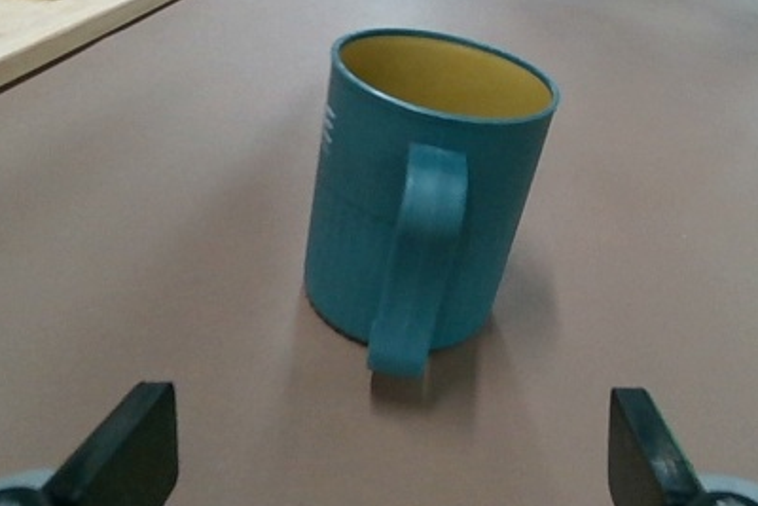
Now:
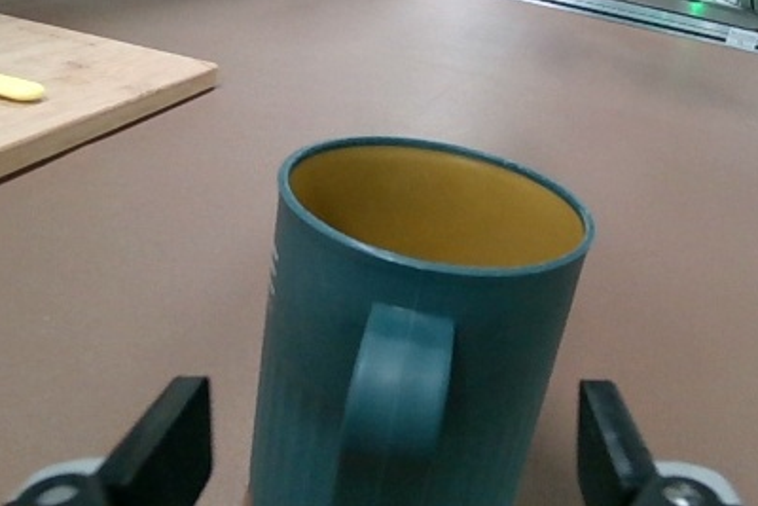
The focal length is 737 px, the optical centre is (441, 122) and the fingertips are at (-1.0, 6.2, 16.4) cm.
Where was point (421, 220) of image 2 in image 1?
[435, 89]
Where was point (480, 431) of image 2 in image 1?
[480, 233]
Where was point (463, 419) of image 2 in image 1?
[470, 223]
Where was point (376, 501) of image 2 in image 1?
[419, 269]
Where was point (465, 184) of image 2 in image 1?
[462, 65]
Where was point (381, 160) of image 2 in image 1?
[401, 46]
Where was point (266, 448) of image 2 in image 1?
[321, 253]
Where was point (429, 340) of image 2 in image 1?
[451, 166]
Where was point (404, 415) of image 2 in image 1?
[440, 212]
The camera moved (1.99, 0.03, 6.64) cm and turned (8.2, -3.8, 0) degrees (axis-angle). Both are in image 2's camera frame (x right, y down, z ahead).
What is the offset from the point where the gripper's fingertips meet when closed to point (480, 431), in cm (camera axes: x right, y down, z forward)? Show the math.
Same point in image 1: (480, 233)
Lens distortion: small
Corrected for the turn = (480, 233) rotated by (-8.2, 3.8, 0) degrees = (531, 345)
Shift in y = 345 - 431 = -86 px
Pixels from centre = 345 - 122 = 223 px
Depth = (focal length * move down - pixels from centre * move ahead) / shift = (737 * 0.03 - 223 * 6.64) / (-86) = (22.11 - 1480.72) / (-86) = -1458.61 / (-86) = 17.0 cm
Right of the camera = (x - centre x) * depth / focal length = (480 - 441) * 17.0 / 737 = 0.9 cm
Down from the camera = (y - centre y) * depth / focal length = (431 - 122) * 17.0 / 737 = 7.1 cm
From the fingertips = (right, down, depth) - fingertips = (0.9, 7.1, 17.0) - (-1.0, 6.2, 16.4) = (1.9, 0.9, 0.6) cm
Would closing now pinch that exact spot? maybe
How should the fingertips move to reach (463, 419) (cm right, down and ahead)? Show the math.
Same point in image 1: (470, 223)
Lens distortion: small
Corrected for the turn = (470, 223) rotated by (-8.2, 3.8, 0) degrees = (521, 334)
Shift in y = 334 - 419 = -85 px
Pixels from centre = 334 - 122 = 212 px
Depth = (focal length * move down - pixels from centre * move ahead) / shift = (737 * 0.03 - 212 * 6.64) / (-85) = (22.11 - 1407.68) / (-85) = -1385.57 / (-85) = 16.3 cm
Right of the camera = (x - centre x) * depth / focal length = (463 - 441) * 16.3 / 737 = 0.5 cm
Down from the camera = (y - centre y) * depth / focal length = (419 - 122) * 16.3 / 737 = 6.6 cm
From the fingertips = (right, down, depth) - fingertips = (0.5, 6.6, 16.3) - (-1.0, 6.2, 16.4) = (1.5, 0.4, -0.1) cm
Would closing now pinch that exact spot? yes
